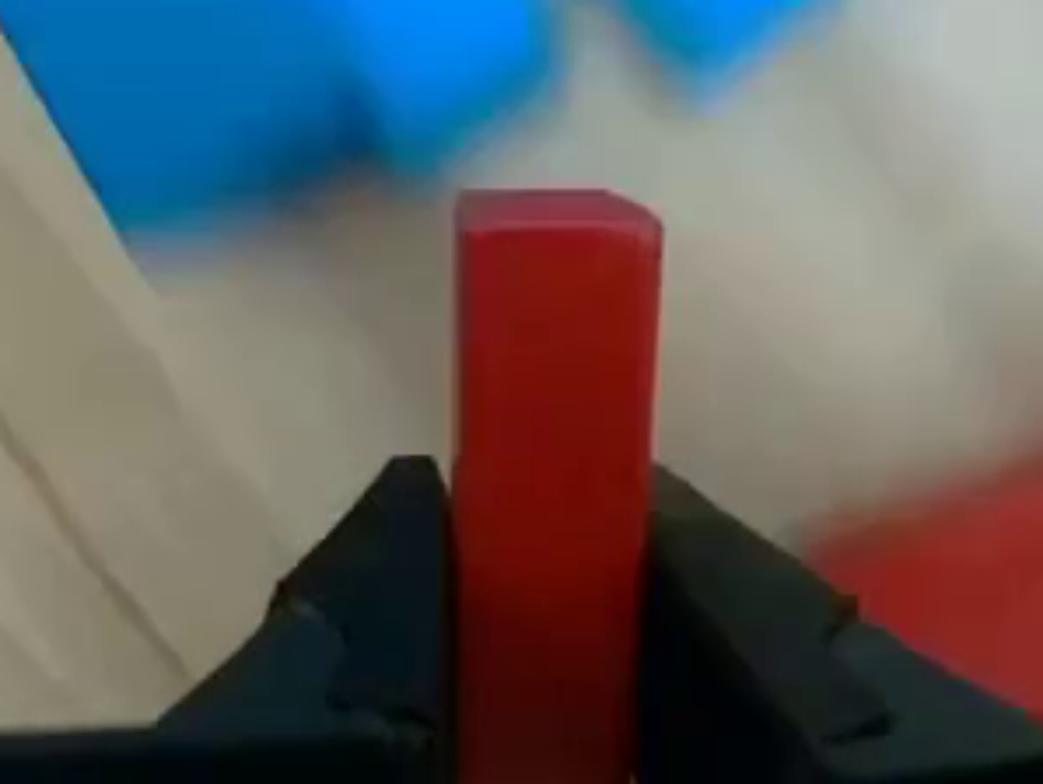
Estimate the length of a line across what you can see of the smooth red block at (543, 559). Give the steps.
Real size ≈ 1.4 cm
Edges: (451, 558), (640, 561)
Apparent size = √((640 − 451)² + (561 − 558)²) = 189 px
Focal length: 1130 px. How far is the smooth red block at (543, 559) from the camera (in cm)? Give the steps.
Depth = focal length × real size / apparent size = 1130 × 1.4 / 189 = 8.4 cm
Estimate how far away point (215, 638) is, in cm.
16.0
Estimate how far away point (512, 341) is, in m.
0.077
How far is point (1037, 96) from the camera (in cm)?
13.2
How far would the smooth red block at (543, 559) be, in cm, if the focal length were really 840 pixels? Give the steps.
Depth = focal length × real size / apparent size = 840 × 1.4 / 189 = 6.2 cm
